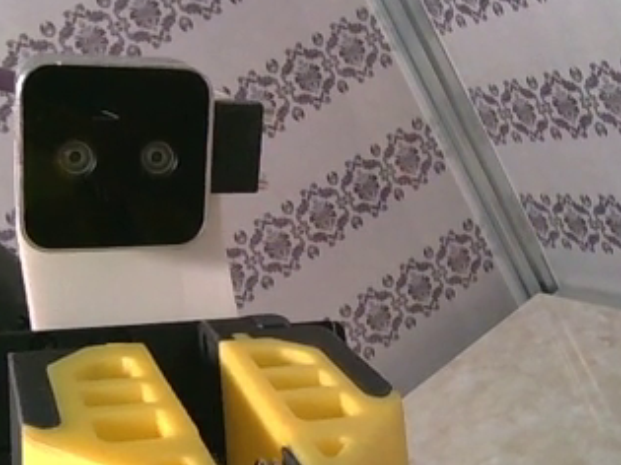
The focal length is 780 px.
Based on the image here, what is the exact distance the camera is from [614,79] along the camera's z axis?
66.9 centimetres

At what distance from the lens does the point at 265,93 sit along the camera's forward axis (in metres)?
0.802

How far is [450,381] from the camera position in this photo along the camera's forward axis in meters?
0.812

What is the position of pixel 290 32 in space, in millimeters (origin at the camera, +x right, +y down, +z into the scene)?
(-21, -209, 808)

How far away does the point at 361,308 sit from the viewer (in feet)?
2.823

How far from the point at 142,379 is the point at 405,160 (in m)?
0.751

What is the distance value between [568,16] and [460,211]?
28.3 centimetres

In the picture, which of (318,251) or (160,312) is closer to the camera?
(160,312)

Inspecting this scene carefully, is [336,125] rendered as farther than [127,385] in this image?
Yes

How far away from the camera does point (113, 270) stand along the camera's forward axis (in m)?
0.178

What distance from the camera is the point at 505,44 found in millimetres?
758

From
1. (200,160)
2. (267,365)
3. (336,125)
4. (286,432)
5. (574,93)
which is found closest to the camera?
(286,432)

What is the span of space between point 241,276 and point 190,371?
63.4cm

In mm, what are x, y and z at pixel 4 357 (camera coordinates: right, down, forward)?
(-64, 26, 158)

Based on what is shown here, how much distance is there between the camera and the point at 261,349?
0.157m

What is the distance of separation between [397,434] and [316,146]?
71.2 cm

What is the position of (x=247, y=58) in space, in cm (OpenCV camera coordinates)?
(-6.5, -17.9, 79.1)

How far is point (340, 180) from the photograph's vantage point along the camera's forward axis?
84.1 cm

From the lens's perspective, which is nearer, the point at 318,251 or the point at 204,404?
the point at 204,404

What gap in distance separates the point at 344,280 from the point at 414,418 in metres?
0.165

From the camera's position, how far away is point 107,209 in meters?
0.174

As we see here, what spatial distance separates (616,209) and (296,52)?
354 millimetres

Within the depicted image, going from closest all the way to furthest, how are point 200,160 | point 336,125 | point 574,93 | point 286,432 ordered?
1. point 286,432
2. point 200,160
3. point 574,93
4. point 336,125
